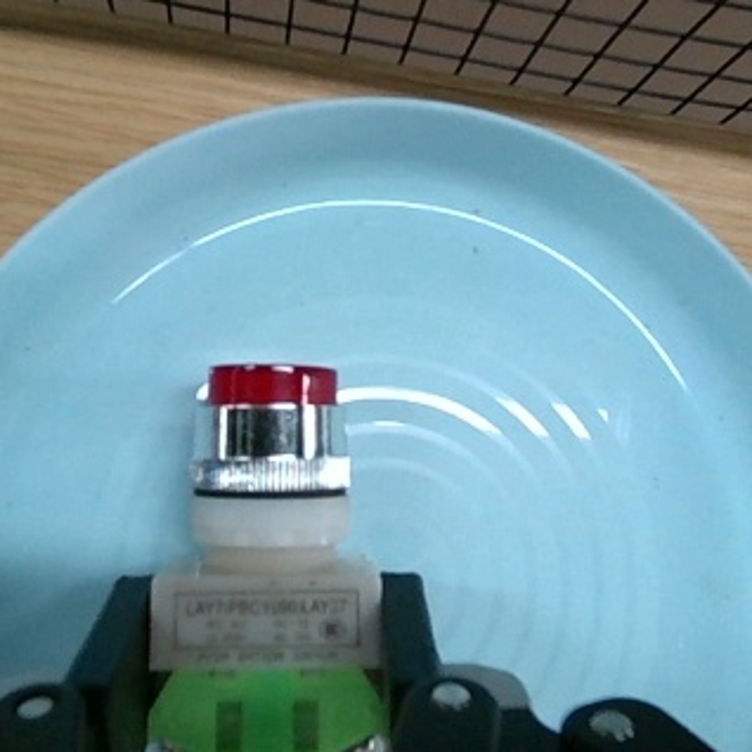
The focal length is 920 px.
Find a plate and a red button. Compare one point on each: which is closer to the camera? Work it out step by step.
Plate: at (599, 448), depth ≈ 18.3 cm
Red button: at (237, 384), depth ≈ 15.5 cm
Comparison: 15.5 < 18.3
Answer: red button
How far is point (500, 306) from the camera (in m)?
0.185
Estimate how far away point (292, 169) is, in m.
0.179
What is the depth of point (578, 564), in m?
0.179
